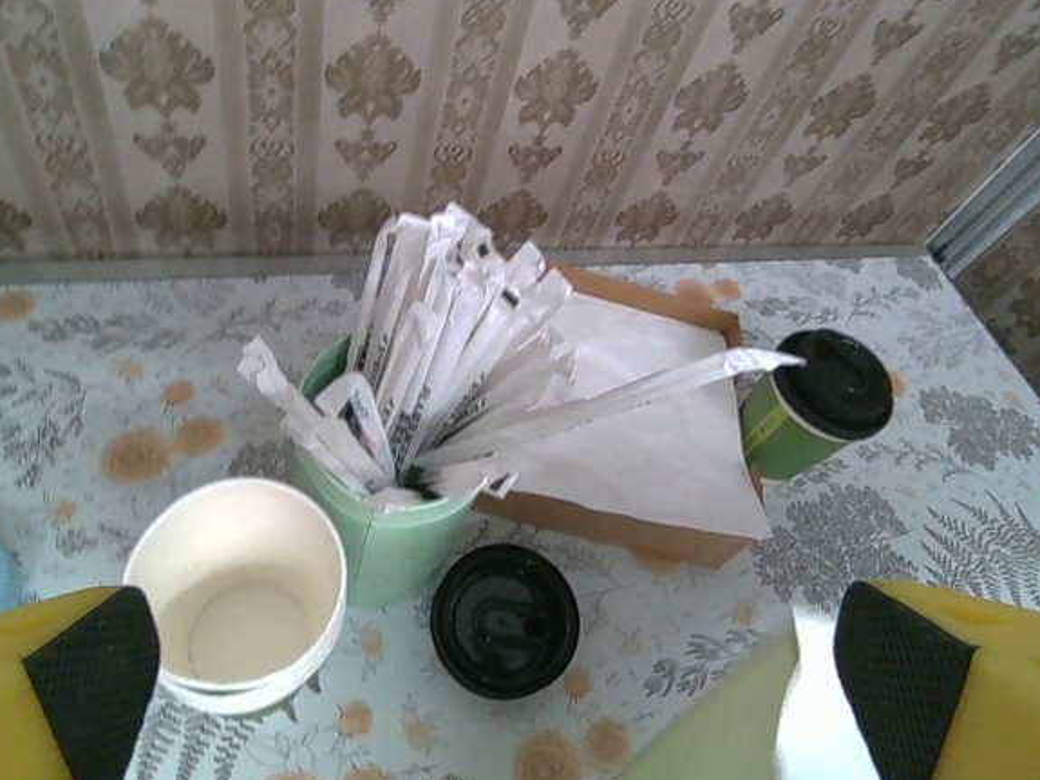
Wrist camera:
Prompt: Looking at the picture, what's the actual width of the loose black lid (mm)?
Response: 91 millimetres.

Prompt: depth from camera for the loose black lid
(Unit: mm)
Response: 441 millimetres.

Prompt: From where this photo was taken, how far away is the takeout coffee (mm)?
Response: 474 millimetres.

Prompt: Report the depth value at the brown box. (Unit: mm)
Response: 465 millimetres.

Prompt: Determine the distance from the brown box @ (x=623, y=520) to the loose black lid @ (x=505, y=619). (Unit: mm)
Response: 100 millimetres.

